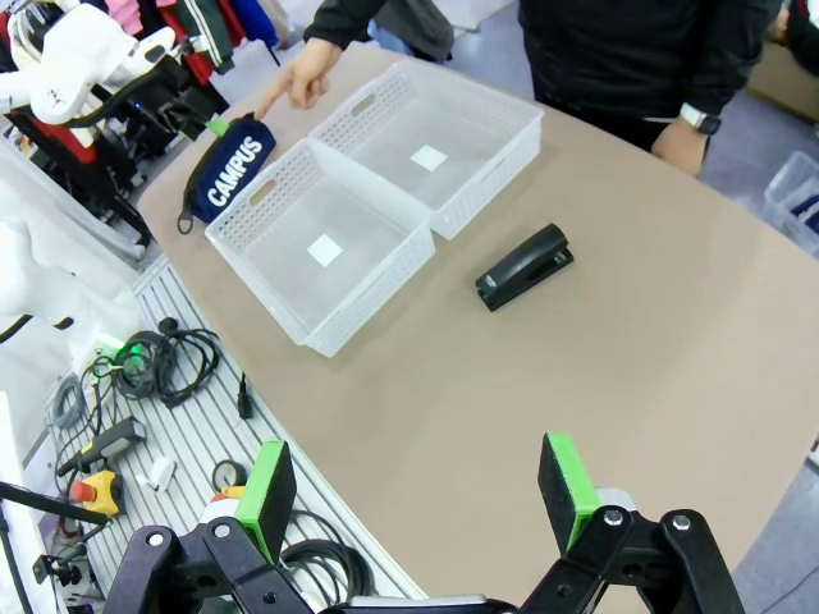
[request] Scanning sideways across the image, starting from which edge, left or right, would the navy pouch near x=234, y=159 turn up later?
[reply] Right
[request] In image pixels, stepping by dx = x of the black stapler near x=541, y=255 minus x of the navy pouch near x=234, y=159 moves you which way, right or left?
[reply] Right
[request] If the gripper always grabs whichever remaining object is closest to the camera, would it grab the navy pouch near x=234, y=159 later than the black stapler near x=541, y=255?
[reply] Yes
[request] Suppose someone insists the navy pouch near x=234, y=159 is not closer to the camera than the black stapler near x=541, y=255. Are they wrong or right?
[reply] Right
